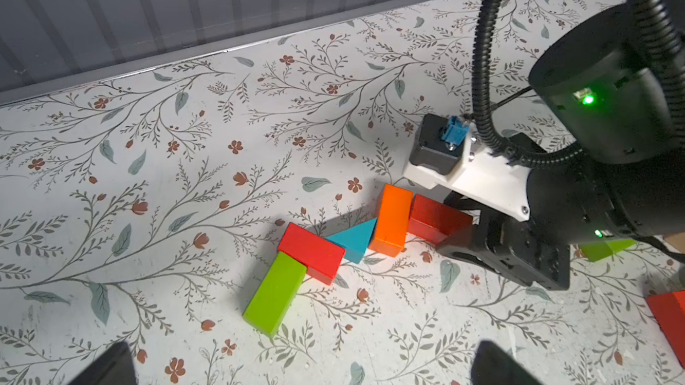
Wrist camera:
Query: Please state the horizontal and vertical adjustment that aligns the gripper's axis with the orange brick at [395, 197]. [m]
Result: Right 0.095 m, down 0.099 m.
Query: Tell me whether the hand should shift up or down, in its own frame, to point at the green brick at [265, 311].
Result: Down.
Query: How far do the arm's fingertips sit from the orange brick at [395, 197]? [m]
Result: 0.271 m.
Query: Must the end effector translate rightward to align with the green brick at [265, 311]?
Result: No.
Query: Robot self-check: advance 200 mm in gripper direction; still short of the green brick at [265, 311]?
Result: No.
